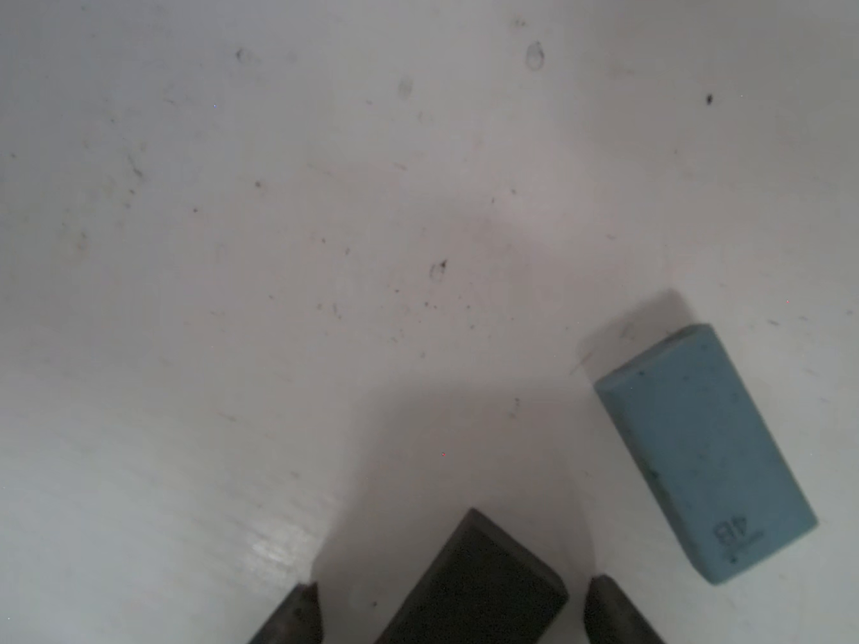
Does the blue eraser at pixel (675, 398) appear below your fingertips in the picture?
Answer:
No
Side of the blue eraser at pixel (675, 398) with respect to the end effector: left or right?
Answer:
Right
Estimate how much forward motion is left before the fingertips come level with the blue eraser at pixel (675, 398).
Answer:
0.011 meters
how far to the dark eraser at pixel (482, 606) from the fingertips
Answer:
0.010 meters
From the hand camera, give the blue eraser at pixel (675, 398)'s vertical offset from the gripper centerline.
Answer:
Up: 0.042 meters
